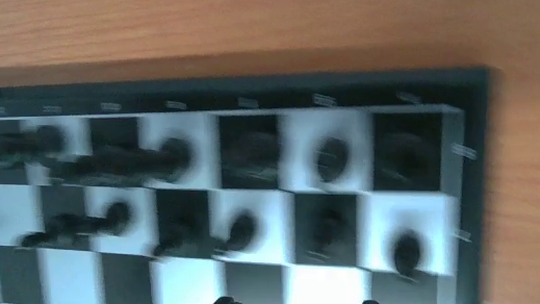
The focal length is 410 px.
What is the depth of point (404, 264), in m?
0.158
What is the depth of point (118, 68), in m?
0.194
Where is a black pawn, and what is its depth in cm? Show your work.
Location: (408, 244)
Edge pixels: (400, 273), (413, 232)
Size in the image = √((413 - 400)² + (273 - 232)²) = 43 px
Physical size ≈ 1.7 cm
Depth = focal length · physical size / size in the image = 410 · 1.7 / 43 = 16.2 cm
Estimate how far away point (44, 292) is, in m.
0.205
